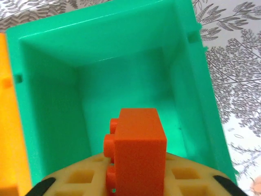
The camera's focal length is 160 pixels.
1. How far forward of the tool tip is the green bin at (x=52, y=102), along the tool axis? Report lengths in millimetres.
41 mm.
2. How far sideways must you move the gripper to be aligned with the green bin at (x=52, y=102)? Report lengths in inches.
2.4 in to the left.
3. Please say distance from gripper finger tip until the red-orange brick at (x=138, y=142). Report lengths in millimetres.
42 mm.
